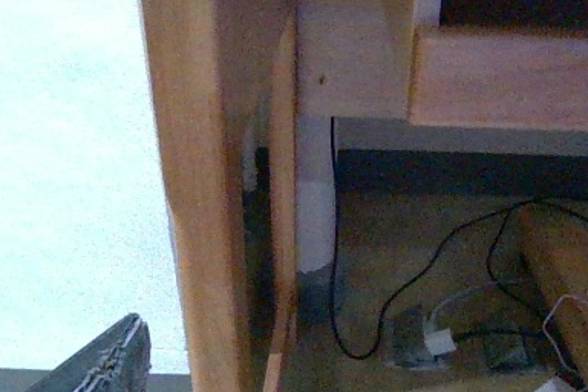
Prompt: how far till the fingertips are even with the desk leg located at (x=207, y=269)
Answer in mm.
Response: 244

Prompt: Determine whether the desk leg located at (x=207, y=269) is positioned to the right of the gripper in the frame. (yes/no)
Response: no

